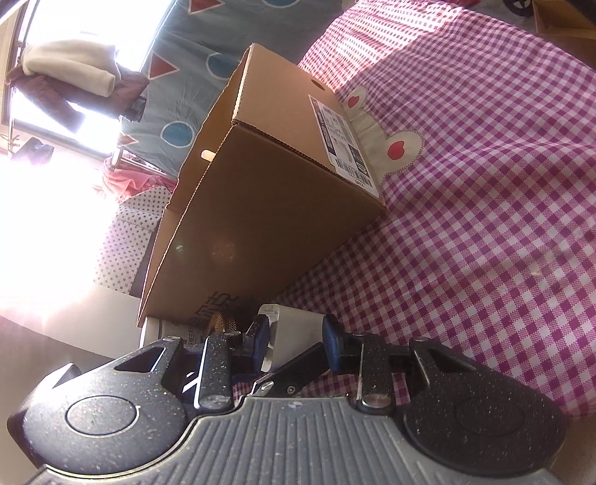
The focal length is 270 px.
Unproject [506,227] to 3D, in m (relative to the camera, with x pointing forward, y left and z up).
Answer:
(0.103, -0.098, 0.013)

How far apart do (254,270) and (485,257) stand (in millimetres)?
160

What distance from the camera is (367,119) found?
21.9 centimetres

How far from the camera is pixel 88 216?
165.0 cm

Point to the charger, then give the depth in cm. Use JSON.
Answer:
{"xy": [294, 328], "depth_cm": 14.1}

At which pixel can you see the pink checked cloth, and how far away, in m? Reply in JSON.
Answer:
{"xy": [484, 224], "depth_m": 0.113}

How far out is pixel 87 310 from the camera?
0.818 meters

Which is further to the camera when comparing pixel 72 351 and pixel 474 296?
pixel 72 351

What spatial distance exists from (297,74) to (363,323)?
0.232 meters

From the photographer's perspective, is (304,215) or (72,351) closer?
(304,215)

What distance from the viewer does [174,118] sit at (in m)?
1.405

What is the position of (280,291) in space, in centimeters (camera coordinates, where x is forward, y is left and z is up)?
(24.5, 1.4, -3.2)

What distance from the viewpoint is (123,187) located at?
1.615 meters

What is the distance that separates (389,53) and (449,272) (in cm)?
23.0

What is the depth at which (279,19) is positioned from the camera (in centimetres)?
102.2

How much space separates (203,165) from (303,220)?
0.255 meters

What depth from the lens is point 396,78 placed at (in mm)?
197

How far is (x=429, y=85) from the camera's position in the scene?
0.163 meters

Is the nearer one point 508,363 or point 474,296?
point 508,363

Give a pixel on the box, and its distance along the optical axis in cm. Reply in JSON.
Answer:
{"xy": [268, 209], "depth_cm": 16.1}
